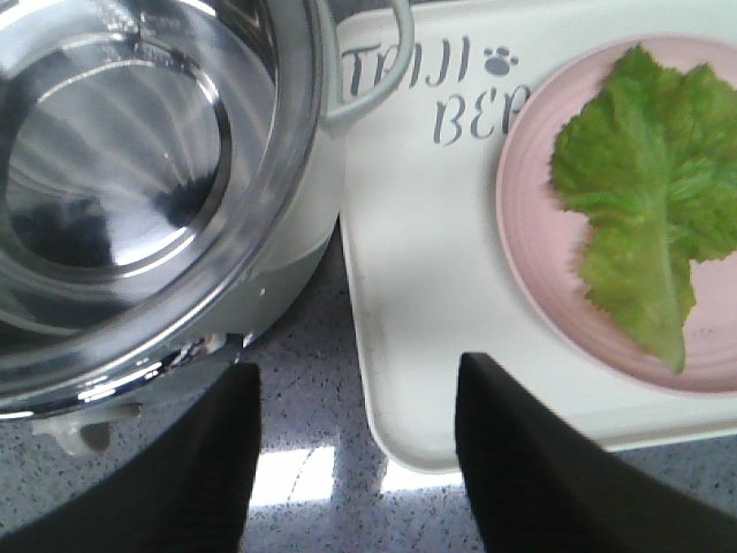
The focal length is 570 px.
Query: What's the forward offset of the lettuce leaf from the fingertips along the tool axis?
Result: around 195 millimeters
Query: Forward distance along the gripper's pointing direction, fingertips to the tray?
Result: around 182 millimeters
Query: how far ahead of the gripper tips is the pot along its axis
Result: around 211 millimeters
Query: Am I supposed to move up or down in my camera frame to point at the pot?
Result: up
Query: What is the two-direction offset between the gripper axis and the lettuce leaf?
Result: right 155 millimeters, up 5 millimeters
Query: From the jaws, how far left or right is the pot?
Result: left 94 millimeters
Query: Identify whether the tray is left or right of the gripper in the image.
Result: right
